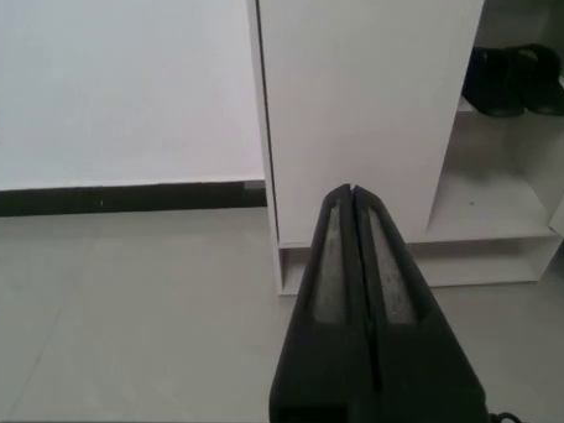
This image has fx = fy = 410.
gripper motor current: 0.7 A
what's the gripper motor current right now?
0.7 A
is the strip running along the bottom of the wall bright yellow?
no, it's black
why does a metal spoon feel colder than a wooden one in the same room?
metal conducts heat away from your hand faster than wood does.
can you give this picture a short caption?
gripper facing a white cabinet
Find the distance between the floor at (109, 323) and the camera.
0.742 m
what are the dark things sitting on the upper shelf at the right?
a pair of slippers
